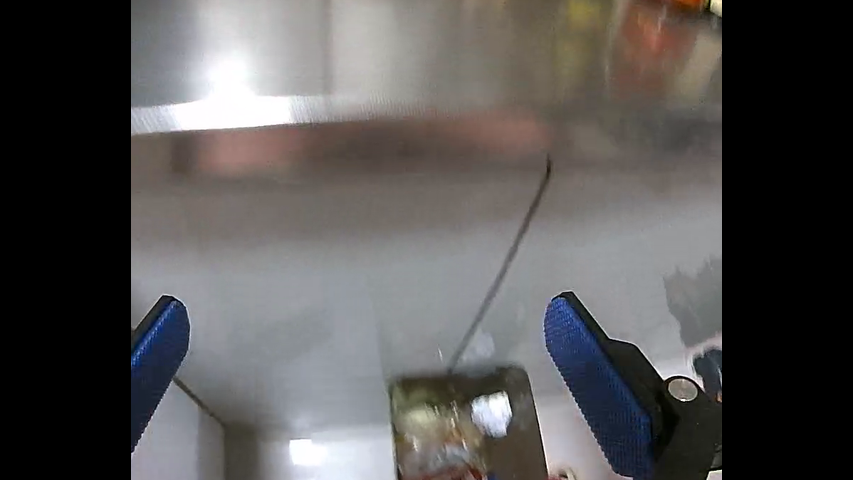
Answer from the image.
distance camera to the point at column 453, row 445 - 56.5 cm
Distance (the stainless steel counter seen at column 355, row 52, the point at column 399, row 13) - 6.3 cm
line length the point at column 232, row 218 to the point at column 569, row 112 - 21.7 cm
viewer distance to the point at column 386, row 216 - 29.6 cm
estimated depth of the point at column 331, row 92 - 19.5 cm
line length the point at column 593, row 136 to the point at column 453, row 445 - 48.1 cm
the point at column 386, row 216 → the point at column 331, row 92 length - 11.6 cm
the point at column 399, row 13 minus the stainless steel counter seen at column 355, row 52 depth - 3.8 cm
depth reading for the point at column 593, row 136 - 23.0 cm
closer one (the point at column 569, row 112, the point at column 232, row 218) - the point at column 569, row 112
